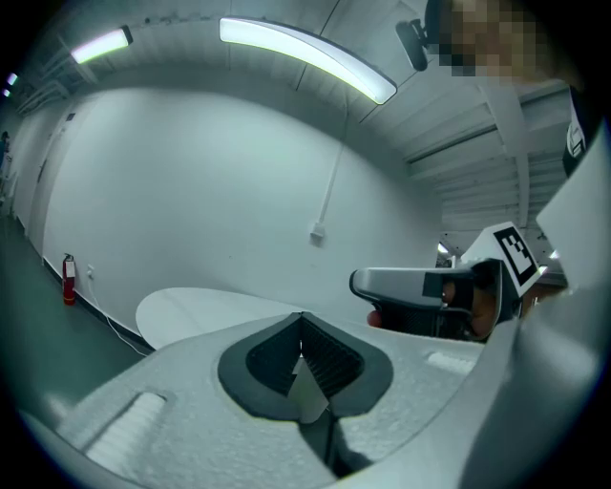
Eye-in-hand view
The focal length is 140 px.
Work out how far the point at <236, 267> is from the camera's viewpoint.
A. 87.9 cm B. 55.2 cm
A. 87.9 cm
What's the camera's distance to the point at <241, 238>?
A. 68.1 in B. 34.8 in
B. 34.8 in
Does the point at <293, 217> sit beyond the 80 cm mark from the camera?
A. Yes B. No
A. Yes
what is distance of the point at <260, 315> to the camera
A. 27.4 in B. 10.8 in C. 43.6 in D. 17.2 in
A. 27.4 in
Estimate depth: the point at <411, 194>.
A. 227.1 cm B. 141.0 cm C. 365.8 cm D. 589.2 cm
B. 141.0 cm
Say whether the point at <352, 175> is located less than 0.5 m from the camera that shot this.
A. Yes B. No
B. No
